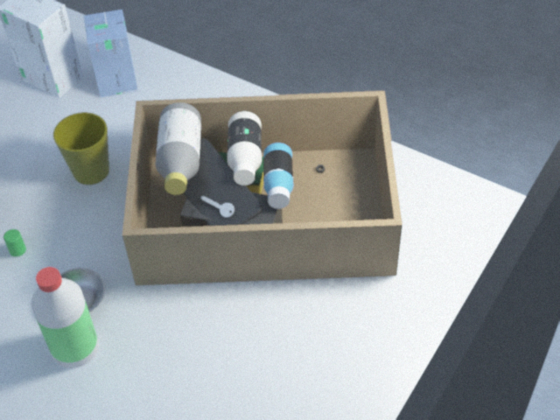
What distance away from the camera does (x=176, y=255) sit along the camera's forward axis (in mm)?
1318

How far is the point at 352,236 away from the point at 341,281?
99 mm

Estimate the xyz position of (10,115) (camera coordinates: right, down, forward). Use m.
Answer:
(-0.458, -0.161, 1.602)

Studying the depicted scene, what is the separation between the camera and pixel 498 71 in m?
2.888

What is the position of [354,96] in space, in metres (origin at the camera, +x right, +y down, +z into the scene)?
(0.114, -0.172, 1.434)

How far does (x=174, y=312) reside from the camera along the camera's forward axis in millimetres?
1341

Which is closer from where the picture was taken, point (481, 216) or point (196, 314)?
point (196, 314)

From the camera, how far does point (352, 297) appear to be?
1347 mm

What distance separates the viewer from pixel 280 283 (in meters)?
1.367

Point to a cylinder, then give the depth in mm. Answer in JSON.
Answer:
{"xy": [14, 242], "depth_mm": 1384}

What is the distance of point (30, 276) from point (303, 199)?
1.396ft

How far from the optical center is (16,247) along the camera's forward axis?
1.393m

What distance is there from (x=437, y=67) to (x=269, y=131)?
1537 millimetres

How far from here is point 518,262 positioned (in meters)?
0.761

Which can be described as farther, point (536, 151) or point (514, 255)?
point (536, 151)

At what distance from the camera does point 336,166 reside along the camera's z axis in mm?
1502

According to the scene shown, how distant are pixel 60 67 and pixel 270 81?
135.0 cm

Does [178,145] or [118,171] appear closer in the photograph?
[178,145]

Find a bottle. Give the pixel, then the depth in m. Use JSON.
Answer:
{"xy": [244, 146], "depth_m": 1.366}
